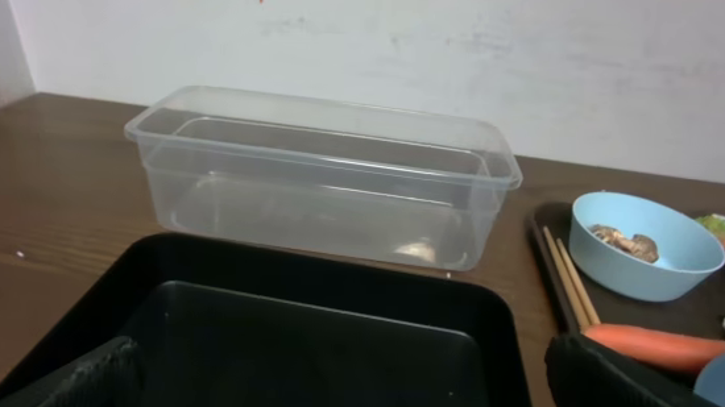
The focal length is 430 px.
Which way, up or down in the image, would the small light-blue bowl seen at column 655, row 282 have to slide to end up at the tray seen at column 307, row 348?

down

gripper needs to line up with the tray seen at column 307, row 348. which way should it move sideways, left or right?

left

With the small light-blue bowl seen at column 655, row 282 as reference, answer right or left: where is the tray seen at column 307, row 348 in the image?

left

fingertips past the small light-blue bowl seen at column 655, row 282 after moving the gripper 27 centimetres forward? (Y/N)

Y

